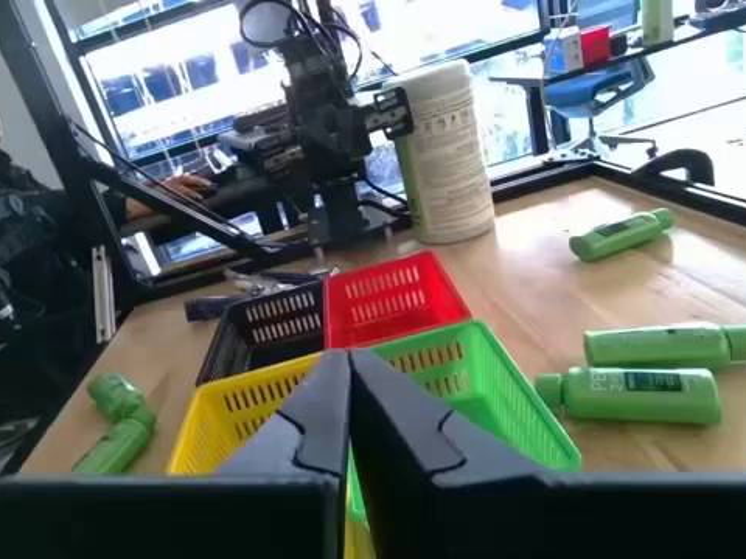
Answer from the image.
Prompt: How far must the fingertips go to be at the green bottle at pixel 631,395?
A. 27.4 cm B. 50.4 cm C. 14.9 cm
Response: A

Prompt: What lateral correction lines the TCP up with the red basket at pixel 393,300?
A. left by 7.9 cm B. right by 7.9 cm
Response: B

Prompt: With 30 cm more along my pointing direction, would I still be short of the red basket at pixel 393,300?
A. Yes B. No
Response: A

